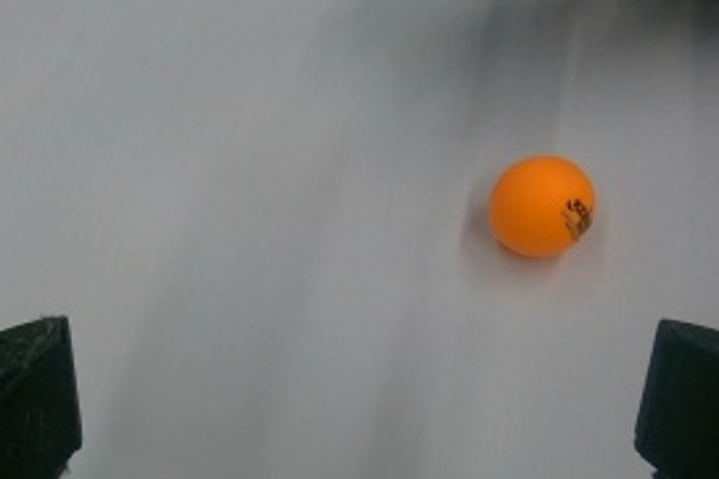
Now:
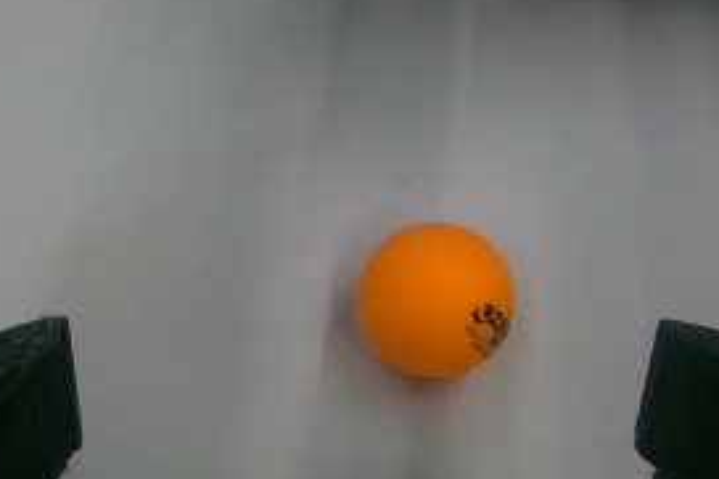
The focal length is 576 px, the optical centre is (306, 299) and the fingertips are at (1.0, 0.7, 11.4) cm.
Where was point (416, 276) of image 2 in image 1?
[530, 182]
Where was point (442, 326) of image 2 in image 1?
[545, 211]
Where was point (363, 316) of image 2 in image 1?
[491, 210]
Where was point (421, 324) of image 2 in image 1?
[531, 210]
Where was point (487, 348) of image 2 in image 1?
[575, 230]
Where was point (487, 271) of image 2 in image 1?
[578, 181]
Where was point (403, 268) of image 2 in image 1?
[521, 177]
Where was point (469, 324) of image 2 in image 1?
[563, 209]
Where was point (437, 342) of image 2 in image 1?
[541, 222]
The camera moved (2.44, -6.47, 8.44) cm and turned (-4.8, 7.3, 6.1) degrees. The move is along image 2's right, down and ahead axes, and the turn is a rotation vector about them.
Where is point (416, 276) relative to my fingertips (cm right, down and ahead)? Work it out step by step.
In image 1: (530, 182)
Lens distortion: small
Without the rotation = (530, 182) rotated by (4.8, -7.3, -6.1) degrees = (437, 117)
Disparity in y = 117 - 276 = -159 px
Pixels from centre = 117 - 299 = -182 px
Depth = (focal length * move down - pixels from centre * move ahead) / disparity = (576 * (-6.47) - (-182) * 8.44) / (-159) = (-3726.72 - (-1536.08)) / (-159) = -2190.64 / (-159) = 13.8 cm
Right of the camera = (x - centre x) * depth / focal length = (416 - 306) * 13.8 / 576 = 2.6 cm
Down from the camera = (y - centre y) * depth / focal length = (276 - 299) * 13.8 / 576 = -0.6 cm
Offset = (right, down, depth) - fingertips = (2.6, -0.6, 13.8) - (1.0, 0.7, 11.4) = (1.6, -1.3, 2.4) cm
Between the fingers? no
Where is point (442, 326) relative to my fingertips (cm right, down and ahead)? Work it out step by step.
In image 1: (545, 211)
Lens distortion: small
Without the rotation = (545, 211) rotated by (4.8, -7.3, -6.1) degrees = (454, 145)
Disparity in y = 145 - 326 = -181 px
Pixels from centre = 145 - 299 = -154 px
Depth = (focal length * move down - pixels from centre * move ahead) / disparity = (576 * (-6.47) - (-154) * 8.44) / (-181) = (-3726.72 - (-1299.76)) / (-181) = -2426.96 / (-181) = 13.4 cm
Right of the camera = (x - centre x) * depth / focal length = (442 - 306) * 13.4 / 576 = 3.2 cm
Down from the camera = (y - centre y) * depth / focal length = (326 - 299) * 13.4 / 576 = 0.6 cm
Offset = (right, down, depth) - fingertips = (3.2, 0.6, 13.4) - (1.0, 0.7, 11.4) = (2.2, -0.1, 2.0) cm
Between the fingers? no
